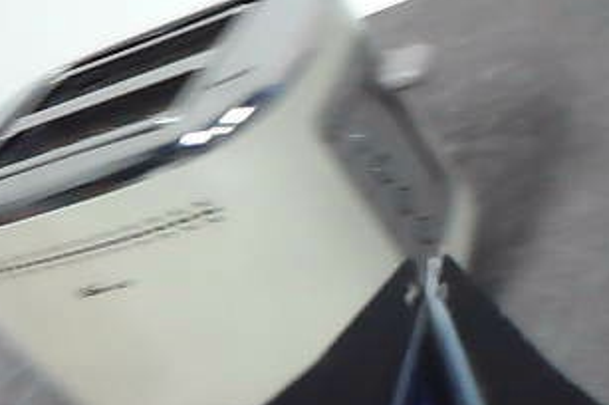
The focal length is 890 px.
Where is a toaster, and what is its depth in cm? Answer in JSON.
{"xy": [177, 215], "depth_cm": 38.1}
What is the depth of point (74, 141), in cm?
44.0
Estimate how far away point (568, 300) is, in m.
0.447
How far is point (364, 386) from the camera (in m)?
0.091
